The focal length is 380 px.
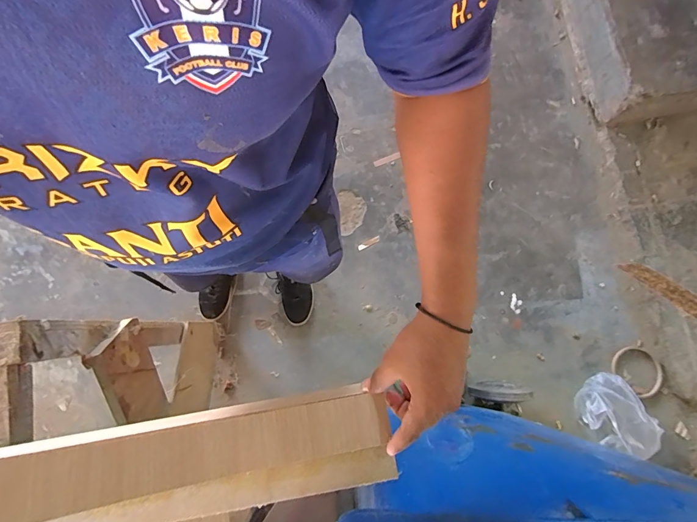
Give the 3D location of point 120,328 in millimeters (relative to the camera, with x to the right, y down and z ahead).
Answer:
(-405, 120, 674)

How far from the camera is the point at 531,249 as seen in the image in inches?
52.43

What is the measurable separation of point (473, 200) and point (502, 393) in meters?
0.915

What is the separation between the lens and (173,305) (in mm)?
1246

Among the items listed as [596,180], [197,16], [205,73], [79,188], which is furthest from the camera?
[596,180]

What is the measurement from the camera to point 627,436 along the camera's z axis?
1.080 meters

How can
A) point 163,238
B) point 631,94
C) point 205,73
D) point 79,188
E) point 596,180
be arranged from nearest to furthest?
point 205,73
point 79,188
point 163,238
point 631,94
point 596,180

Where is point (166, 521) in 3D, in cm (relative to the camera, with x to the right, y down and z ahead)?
(-17.8, 25.6, 37.2)

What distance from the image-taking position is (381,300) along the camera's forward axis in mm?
1308

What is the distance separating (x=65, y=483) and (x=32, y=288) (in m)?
1.262

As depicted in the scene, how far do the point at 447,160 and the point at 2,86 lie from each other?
0.288 meters

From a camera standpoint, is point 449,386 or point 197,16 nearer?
point 197,16

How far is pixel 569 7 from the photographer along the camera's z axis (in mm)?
1423

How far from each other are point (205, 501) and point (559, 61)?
174.8cm

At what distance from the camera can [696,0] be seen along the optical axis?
126.2cm

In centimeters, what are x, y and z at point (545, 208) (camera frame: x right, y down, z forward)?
(70.0, -18.5, 134.4)

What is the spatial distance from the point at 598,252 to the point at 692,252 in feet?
0.840

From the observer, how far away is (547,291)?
1290mm

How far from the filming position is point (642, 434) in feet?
3.525

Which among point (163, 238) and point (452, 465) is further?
point (452, 465)

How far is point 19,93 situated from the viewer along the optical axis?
17.2cm

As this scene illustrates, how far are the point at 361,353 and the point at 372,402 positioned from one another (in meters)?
0.877

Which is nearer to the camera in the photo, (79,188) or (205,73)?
(205,73)
